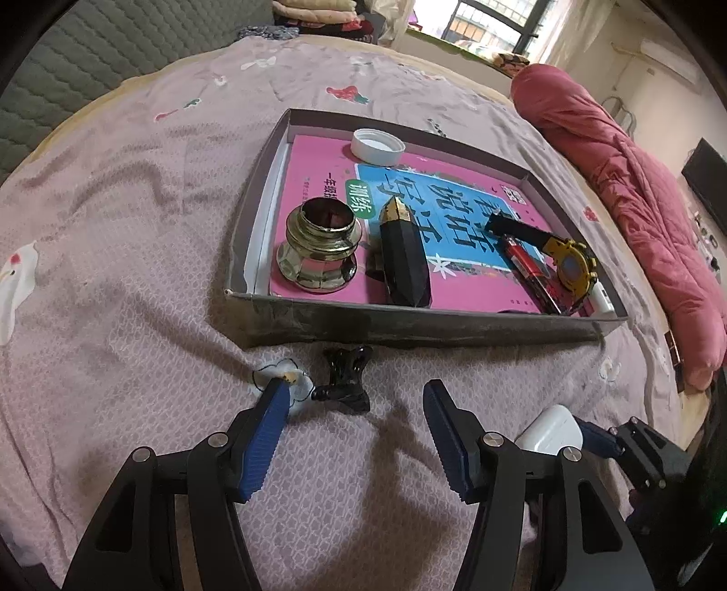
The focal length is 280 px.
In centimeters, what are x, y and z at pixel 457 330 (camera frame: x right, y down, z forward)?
(4.6, 0.9, 12.7)

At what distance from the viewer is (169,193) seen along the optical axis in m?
0.16

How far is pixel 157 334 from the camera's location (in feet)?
0.32

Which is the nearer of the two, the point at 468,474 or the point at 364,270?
the point at 468,474

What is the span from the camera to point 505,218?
0.639ft

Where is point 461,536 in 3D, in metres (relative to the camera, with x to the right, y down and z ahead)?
(0.047, 0.104, 0.093)

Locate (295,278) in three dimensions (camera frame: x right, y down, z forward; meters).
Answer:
(-0.031, -0.016, 0.133)

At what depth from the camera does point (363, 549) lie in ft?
0.27

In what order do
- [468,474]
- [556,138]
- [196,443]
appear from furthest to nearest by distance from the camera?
[556,138] → [196,443] → [468,474]

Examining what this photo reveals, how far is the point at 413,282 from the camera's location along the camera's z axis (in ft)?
0.42

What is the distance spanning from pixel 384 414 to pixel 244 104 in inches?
14.15

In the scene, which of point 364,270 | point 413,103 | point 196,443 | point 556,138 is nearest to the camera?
point 196,443

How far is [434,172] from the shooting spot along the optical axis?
25.0 cm

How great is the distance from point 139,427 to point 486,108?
79.2 centimetres

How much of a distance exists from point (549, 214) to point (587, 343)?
0.547 feet

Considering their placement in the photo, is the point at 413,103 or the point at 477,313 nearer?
the point at 477,313

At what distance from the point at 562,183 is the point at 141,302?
0.64 m

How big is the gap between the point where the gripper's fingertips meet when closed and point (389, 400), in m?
0.02

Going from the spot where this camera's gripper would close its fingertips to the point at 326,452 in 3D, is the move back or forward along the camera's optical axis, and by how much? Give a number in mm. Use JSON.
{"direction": "back", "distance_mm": 24}

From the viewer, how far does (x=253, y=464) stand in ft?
0.23

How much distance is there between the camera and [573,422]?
0.14m

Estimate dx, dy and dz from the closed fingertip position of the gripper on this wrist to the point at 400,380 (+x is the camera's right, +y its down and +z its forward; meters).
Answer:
(0.021, -0.002, 0.003)

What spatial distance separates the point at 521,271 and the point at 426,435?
0.464 feet

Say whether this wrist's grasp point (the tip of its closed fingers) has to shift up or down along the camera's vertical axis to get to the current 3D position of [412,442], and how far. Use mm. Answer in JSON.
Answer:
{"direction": "down", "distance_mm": 27}

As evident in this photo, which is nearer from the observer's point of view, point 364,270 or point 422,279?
point 422,279

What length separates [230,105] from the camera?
24.3cm

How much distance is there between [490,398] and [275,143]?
0.23 m
